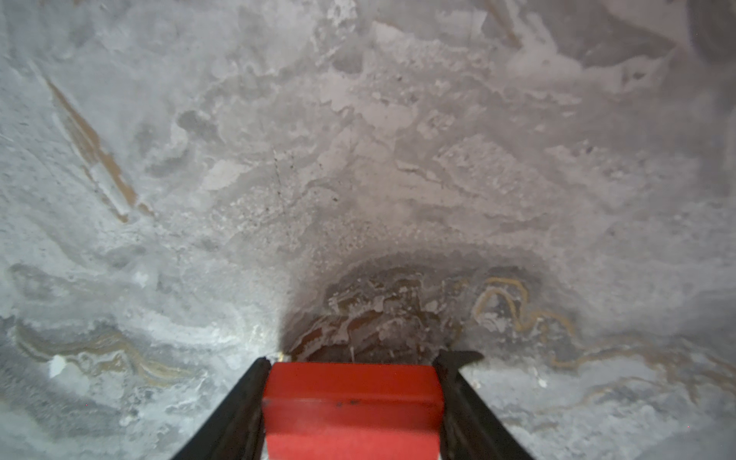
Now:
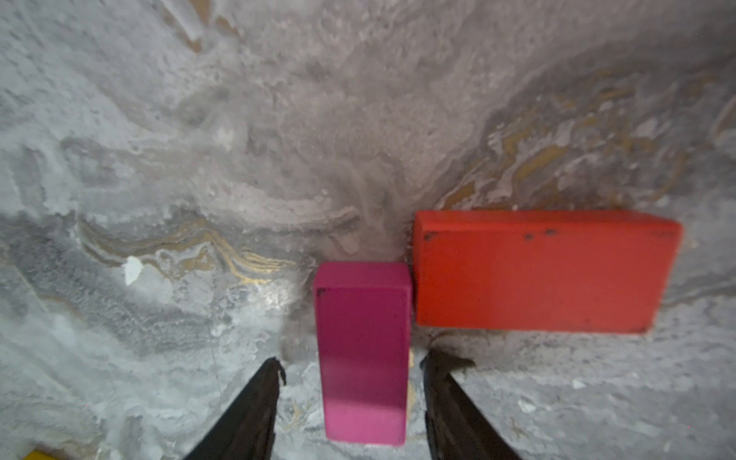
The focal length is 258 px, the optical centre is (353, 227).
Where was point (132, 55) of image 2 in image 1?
[76, 218]
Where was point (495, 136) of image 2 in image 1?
[332, 300]
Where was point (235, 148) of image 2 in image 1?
[148, 286]
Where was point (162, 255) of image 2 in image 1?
[83, 357]
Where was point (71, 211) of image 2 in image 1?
[12, 316]
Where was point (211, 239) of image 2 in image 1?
[124, 348]
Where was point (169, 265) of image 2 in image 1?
[88, 365]
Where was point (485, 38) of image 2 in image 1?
[321, 240]
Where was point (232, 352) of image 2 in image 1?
[136, 440]
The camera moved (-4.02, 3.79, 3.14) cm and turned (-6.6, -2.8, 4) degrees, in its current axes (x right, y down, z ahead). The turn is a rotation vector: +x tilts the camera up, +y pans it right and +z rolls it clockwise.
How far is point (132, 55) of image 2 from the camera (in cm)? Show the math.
In image 1: (76, 218)
Lens distortion: small, but non-square pixels can throw off triangulation
Depth by eye ≈ 7.3 cm
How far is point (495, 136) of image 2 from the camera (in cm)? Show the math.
In image 1: (332, 300)
Lens distortion: small
Without the rotation = (332, 300) rotated by (6.6, 2.8, -4) degrees = (349, 269)
Parallax in x = 349 - 495 = -146 px
Pixels from centre = 349 - 353 = -4 px
Depth = (focal length * move right - pixels from centre * move ahead) / parallax = (258 * (-4.02) - (-4) * 3.14) / (-146) = (-1037.16 - (-12.56)) / (-146) = -1024.6 / (-146) = 7.0 cm
